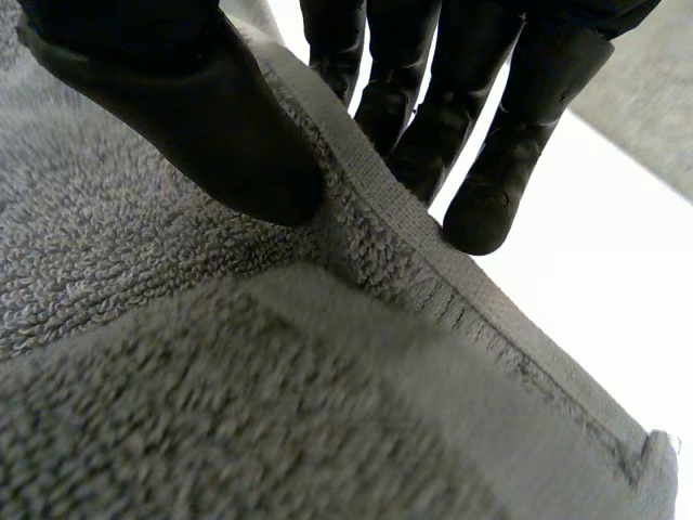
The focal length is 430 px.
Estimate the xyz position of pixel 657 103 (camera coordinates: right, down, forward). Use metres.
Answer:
(0.349, -0.169, 0.468)

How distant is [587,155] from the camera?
1.437 ft

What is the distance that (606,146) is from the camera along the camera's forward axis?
472mm

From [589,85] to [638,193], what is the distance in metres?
0.17

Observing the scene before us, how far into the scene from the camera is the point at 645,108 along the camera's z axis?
1.564 feet

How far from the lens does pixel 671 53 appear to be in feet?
1.47

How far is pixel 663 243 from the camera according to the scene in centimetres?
38.2

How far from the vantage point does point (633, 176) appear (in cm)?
45.1

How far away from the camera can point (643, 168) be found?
49.1 centimetres

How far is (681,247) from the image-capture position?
38.7cm

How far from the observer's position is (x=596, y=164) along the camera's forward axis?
433 millimetres

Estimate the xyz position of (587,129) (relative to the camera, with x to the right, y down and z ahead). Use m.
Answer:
(0.280, -0.145, 0.484)

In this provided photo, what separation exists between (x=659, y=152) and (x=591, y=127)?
0.08 m

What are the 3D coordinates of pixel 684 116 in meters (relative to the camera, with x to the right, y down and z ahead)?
(0.368, -0.151, 0.454)
